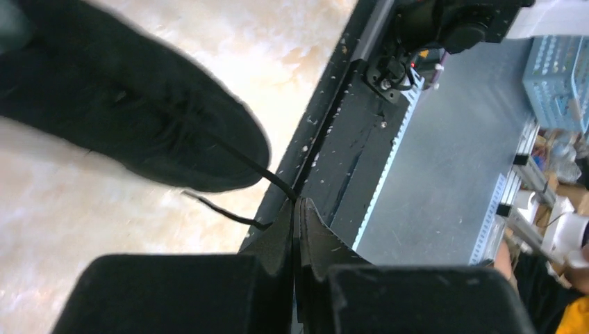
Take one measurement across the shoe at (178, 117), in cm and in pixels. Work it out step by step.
True size ≈ 16.7 cm
Endpoints: (20, 49), (269, 156)
Apparent size = sqrt((269 - 20)^2 + (156 - 49)^2) = 271 px
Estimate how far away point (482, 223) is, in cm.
63.6
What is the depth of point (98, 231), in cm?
24.5
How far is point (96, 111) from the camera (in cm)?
16.1
